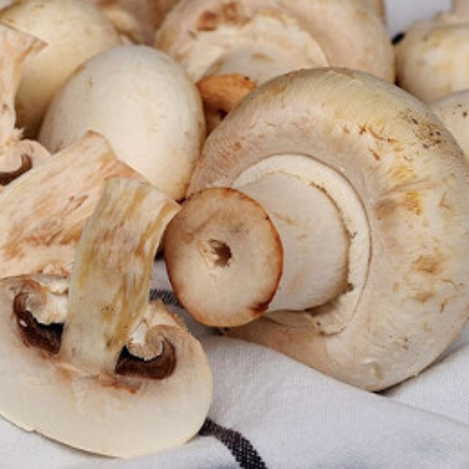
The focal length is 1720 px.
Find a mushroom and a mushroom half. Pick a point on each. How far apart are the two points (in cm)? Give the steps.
Mushroom: at (331, 228), depth ~ 29.8 cm
Mushroom half: at (92, 341), depth ~ 28.6 cm
Offset across the image ~ 4.5 cm
Depth offset = 29.8 - 28.6 = 1.2 cm
Straight-line distance = sqrt(offset across the image**2 + depth offset**2) = sqrt(4.5**2 + 1.2**2) = 4.7 cm
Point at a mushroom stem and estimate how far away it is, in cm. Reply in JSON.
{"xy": [112, 273], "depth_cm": 28.3}
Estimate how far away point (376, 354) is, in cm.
29.9
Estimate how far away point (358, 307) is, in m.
0.30
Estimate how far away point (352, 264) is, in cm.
30.0
